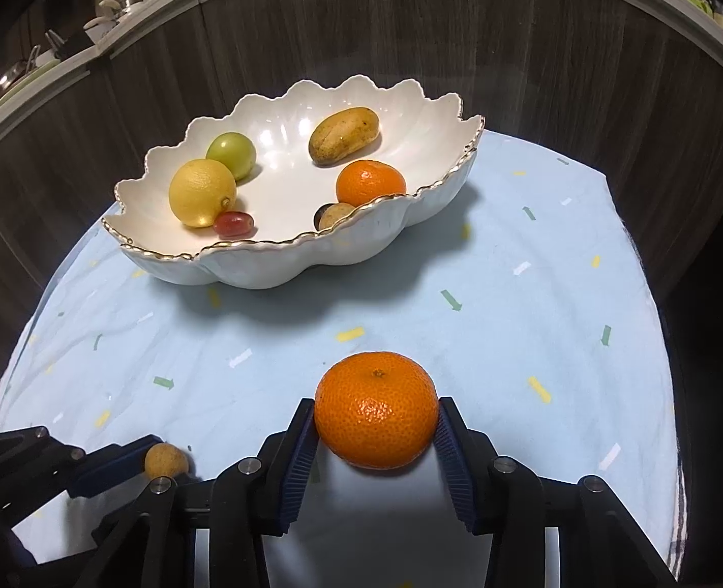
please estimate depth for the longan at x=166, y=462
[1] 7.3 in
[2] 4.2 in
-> [2]
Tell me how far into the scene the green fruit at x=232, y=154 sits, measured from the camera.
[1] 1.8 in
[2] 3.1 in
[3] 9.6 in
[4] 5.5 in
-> [3]
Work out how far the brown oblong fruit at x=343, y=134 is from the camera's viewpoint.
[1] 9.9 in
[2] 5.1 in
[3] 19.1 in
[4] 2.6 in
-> [1]
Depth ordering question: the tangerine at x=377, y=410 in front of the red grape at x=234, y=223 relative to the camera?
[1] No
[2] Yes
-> [2]
